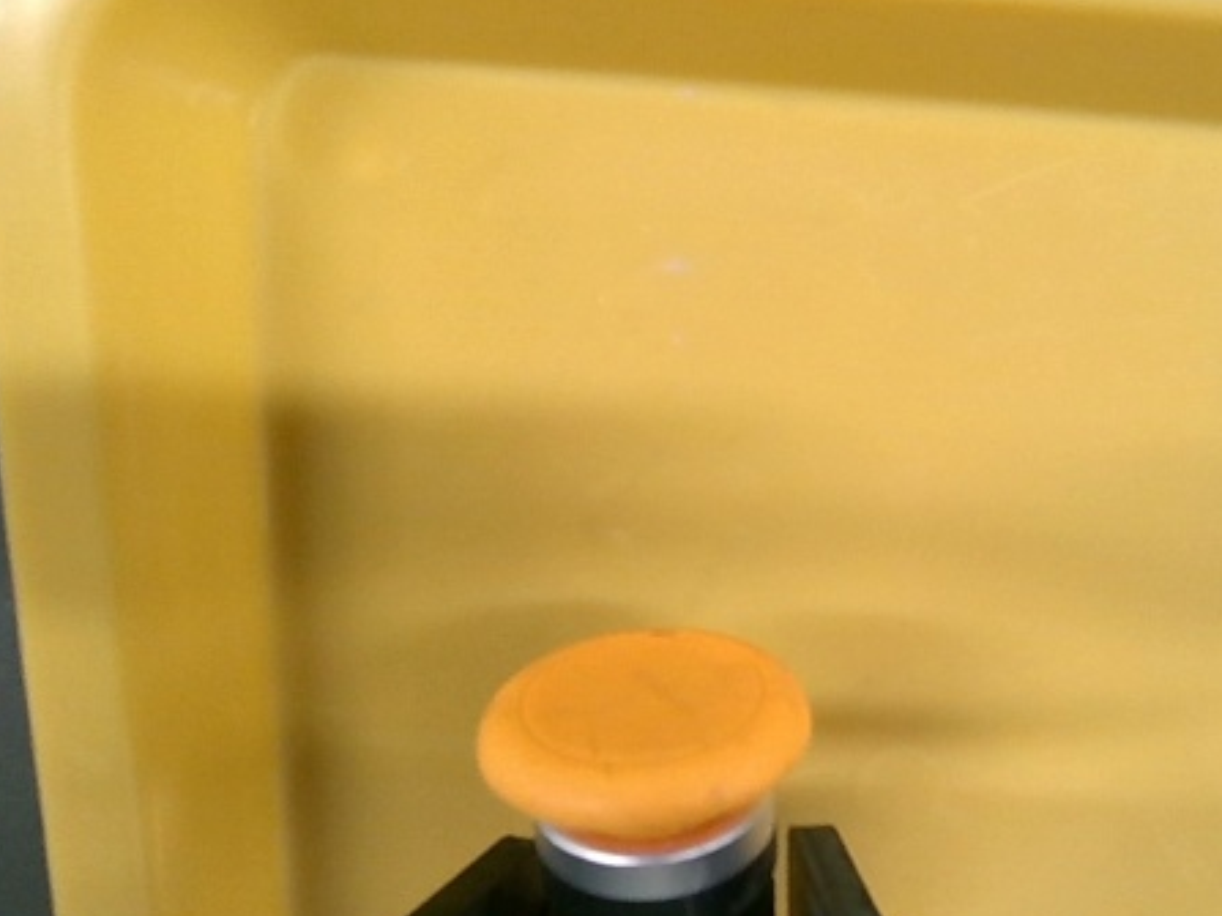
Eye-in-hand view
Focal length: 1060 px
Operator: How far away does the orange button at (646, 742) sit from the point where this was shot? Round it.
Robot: Roughly 13 centimeters from the viewpoint.
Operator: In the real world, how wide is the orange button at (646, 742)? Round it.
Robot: Around 4 centimeters, I'd say.
